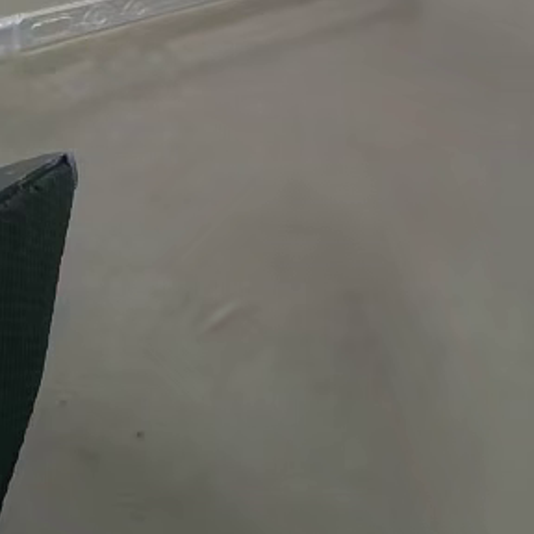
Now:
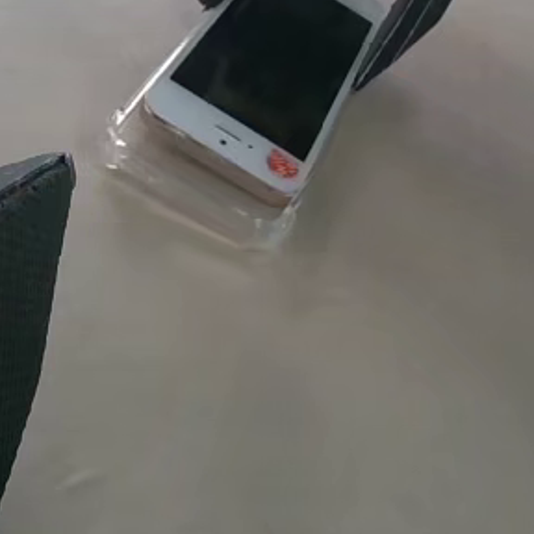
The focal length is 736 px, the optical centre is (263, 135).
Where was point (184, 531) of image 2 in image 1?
[353, 361]
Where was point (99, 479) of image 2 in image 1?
[250, 319]
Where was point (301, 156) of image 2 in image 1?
moved
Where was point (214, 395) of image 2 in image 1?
[350, 216]
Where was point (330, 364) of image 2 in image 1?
[463, 169]
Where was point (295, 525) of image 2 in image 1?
[466, 341]
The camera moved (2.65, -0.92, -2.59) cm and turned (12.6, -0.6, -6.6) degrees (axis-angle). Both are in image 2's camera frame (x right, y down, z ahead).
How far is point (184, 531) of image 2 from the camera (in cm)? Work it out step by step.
Same point in image 1: (353, 361)
Lens distortion: too large to triangulate
Depth ≈ 14.3 cm
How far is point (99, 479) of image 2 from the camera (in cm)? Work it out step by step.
Same point in image 1: (250, 319)
Lens distortion: small
Corrected for the turn = (250, 319) rotated by (-12.6, 0.6, 6.6) degrees = (224, 501)
Disparity in x = 224 − 99 = 125 px
Pixels from centre = 224 − 263 = -39 px
Depth = (focal length × move right − pixels from centre × move ahead) / disparity = (736 × 2.65 − (-39) × (-2.59)) / 125 = (1950.4 − 101.01) / 125 = 1849.39 / 125 = 14.8 cm
